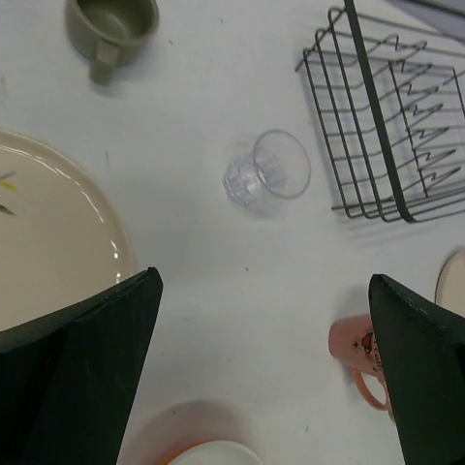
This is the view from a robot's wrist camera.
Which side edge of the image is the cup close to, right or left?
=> left
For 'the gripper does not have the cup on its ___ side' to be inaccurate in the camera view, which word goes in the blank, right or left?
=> left
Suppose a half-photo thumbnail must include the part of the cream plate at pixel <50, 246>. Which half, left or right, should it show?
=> left
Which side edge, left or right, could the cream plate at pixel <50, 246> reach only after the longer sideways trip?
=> right
